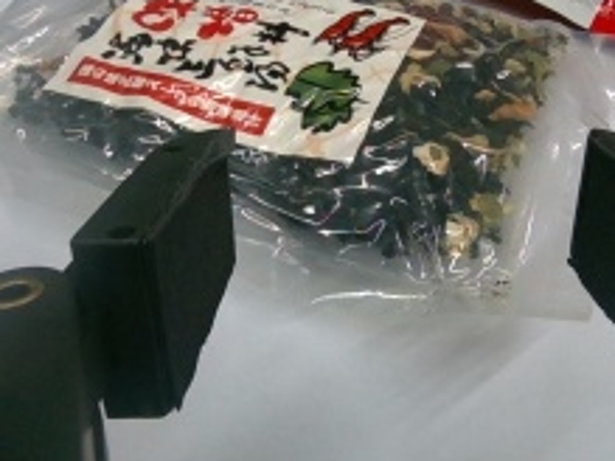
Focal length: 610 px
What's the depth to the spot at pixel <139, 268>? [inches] Somewhere near 3.0 inches.
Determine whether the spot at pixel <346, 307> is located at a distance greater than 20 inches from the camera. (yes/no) No
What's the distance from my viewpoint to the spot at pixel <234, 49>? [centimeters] Somewhere near 23.4 centimeters.
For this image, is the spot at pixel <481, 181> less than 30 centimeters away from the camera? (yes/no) Yes
